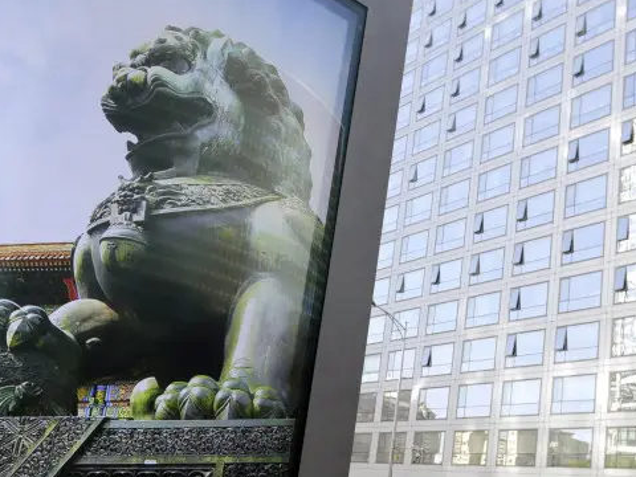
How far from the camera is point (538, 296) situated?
39434 mm

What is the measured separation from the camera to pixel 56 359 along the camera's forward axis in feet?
5.99

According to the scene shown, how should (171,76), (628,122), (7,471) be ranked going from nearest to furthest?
(7,471)
(171,76)
(628,122)

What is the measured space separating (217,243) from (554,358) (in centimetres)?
3762

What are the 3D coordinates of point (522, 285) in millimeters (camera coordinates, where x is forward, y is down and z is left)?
(40485, 2520, -10759)

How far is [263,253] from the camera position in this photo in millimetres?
2032

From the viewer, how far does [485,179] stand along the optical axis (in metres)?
45.8

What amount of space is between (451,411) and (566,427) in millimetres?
7767

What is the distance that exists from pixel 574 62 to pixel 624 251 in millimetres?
12287

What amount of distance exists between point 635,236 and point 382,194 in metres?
36.5

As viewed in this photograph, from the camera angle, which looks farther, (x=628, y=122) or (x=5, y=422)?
(x=628, y=122)

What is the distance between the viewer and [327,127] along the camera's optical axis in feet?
7.19

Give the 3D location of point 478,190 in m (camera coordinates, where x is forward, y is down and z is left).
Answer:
(45.95, -2.68, -9.45)

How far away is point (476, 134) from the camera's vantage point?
47966 mm

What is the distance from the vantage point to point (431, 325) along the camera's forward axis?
4533 centimetres

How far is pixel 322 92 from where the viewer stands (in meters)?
2.21

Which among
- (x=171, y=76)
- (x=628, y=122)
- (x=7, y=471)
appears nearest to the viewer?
(x=7, y=471)

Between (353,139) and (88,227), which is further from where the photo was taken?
(353,139)

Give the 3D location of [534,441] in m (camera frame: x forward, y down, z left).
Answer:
(36.70, 9.91, -10.59)

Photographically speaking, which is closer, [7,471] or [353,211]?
[7,471]

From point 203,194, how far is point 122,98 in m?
0.28

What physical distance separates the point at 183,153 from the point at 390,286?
158 feet

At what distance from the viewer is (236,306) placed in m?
1.99
